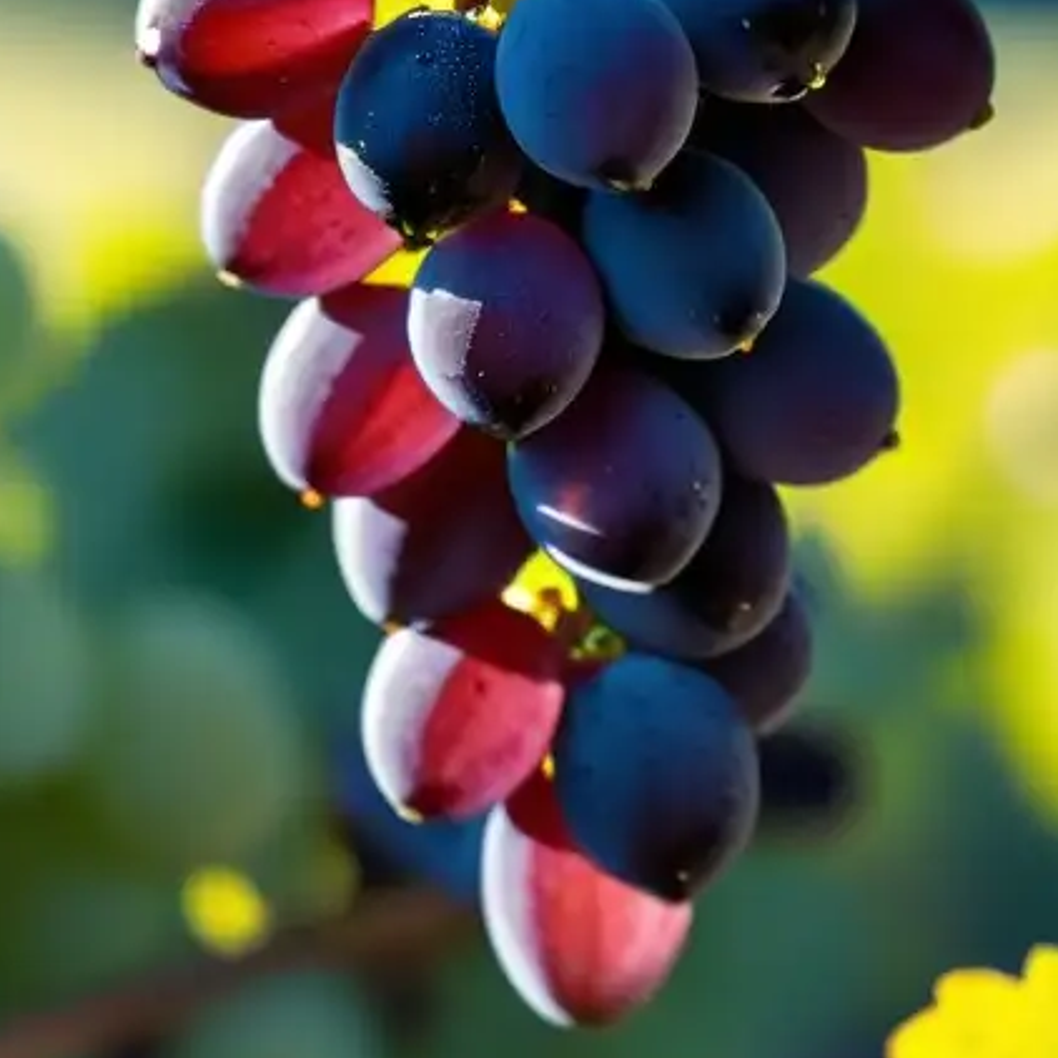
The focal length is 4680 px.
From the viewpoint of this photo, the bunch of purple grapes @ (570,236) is 41.2 cm away.
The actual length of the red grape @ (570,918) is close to 2.3 cm.
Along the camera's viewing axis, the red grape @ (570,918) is 43.7 cm out.
